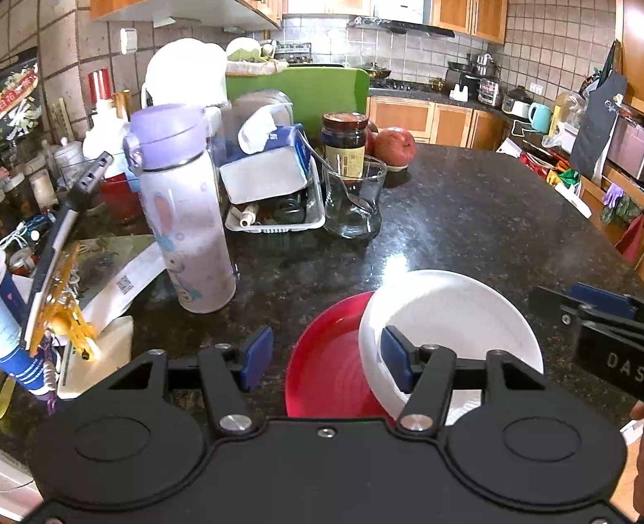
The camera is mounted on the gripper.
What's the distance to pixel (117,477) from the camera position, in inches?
It's roughly 1.5 inches from the lens.
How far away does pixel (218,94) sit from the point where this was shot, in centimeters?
Its depth is about 37.3 centimeters.
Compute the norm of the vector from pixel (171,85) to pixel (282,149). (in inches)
Estimated: 6.9 inches.
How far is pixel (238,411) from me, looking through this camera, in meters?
About 0.064 meters.
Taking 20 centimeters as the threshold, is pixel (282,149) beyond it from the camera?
Yes
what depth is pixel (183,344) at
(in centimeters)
That's 25.7 centimeters.
